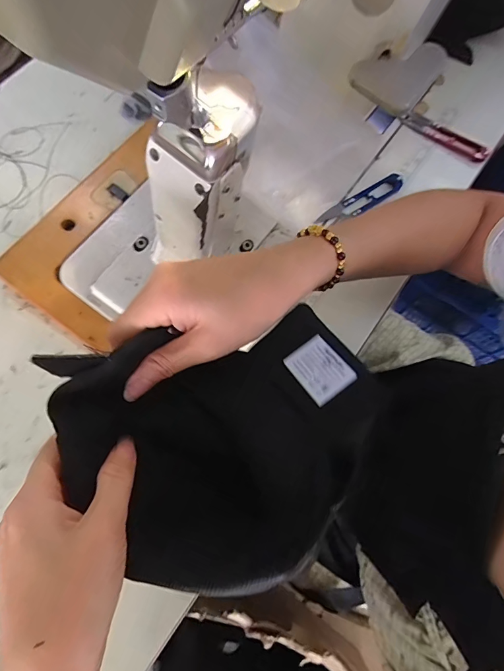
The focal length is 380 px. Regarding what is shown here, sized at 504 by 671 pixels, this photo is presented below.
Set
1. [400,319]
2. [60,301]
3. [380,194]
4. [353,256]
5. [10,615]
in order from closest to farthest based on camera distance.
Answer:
[10,615] → [353,256] → [60,301] → [380,194] → [400,319]

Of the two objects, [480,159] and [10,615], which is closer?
[10,615]

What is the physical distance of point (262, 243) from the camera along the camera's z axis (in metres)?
0.411

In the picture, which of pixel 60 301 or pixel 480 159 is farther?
pixel 480 159

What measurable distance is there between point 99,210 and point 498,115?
1.922 ft

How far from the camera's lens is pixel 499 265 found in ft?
0.950

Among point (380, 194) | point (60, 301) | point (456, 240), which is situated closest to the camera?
point (456, 240)

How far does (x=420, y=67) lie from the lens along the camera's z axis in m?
0.405

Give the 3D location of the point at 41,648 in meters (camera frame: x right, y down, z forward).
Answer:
(-0.085, 0.126, 0.152)

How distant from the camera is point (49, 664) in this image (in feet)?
0.501

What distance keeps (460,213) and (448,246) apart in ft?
0.093

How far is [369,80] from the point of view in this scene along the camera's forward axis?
0.400m

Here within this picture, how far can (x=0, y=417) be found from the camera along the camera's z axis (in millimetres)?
354

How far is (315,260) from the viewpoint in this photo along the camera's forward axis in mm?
242

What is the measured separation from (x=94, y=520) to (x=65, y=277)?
10.33 inches

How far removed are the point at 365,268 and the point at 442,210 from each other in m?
0.090

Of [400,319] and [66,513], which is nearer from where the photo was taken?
[66,513]

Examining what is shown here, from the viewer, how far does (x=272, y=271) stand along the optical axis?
0.228m

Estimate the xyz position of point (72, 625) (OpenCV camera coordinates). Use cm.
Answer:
(-7.6, 12.2, 15.9)

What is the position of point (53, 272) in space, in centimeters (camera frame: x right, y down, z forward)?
(-19.7, -6.3, 37.4)

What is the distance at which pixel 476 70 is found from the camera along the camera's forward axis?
0.482 metres

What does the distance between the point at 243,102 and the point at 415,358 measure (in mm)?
433
